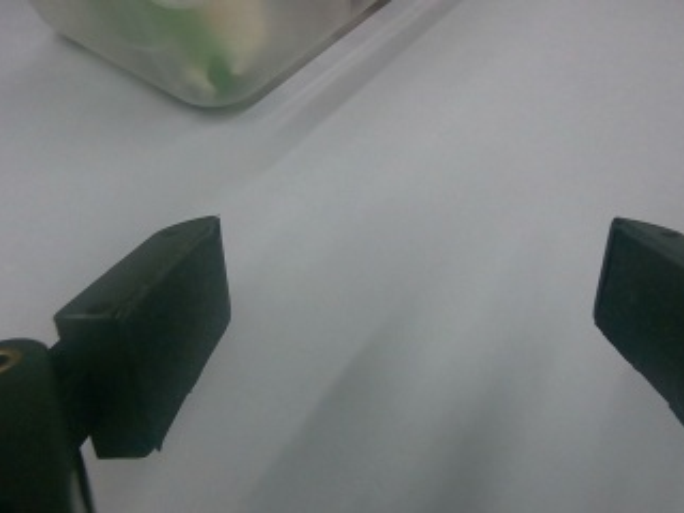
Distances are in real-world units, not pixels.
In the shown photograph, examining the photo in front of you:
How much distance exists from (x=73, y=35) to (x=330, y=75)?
4.57 inches

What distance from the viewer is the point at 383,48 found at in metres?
0.224

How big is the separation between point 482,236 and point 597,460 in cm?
7.6

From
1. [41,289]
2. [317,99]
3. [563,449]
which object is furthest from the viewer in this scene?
[317,99]

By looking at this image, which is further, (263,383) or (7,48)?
(7,48)

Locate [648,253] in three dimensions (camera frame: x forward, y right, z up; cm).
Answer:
(8.0, 5.6, 0.1)

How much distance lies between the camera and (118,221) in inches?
6.81

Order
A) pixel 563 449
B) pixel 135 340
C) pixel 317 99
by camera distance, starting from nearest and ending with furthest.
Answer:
pixel 135 340
pixel 563 449
pixel 317 99

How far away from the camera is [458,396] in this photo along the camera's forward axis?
128 millimetres

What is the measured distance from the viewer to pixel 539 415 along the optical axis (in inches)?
4.85

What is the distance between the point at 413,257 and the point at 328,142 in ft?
0.213

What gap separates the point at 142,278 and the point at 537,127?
0.555 feet

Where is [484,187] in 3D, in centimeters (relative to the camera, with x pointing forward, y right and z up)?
(17.1, 5.4, 2.6)

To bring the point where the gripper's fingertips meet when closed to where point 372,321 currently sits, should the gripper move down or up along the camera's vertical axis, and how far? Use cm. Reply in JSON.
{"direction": "down", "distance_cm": 2.5}

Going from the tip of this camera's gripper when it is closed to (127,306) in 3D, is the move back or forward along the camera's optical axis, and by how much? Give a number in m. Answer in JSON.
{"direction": "back", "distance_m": 0.037}

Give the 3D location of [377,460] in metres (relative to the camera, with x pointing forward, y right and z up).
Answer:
(0.120, 0.009, -0.053)

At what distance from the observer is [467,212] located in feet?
0.540

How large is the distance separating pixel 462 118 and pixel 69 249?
0.515ft

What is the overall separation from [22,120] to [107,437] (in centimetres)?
18.9

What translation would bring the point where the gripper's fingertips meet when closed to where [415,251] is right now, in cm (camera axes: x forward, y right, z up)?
(5.0, 1.1, -0.3)

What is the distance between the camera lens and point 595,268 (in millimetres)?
148

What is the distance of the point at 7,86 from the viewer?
22.2cm

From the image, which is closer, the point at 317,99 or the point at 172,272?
the point at 172,272

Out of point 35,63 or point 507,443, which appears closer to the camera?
point 507,443

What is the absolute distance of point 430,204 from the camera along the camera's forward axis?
168 millimetres

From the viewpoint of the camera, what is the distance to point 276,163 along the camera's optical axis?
18.4 centimetres

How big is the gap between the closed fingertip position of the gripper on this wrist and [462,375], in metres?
0.050
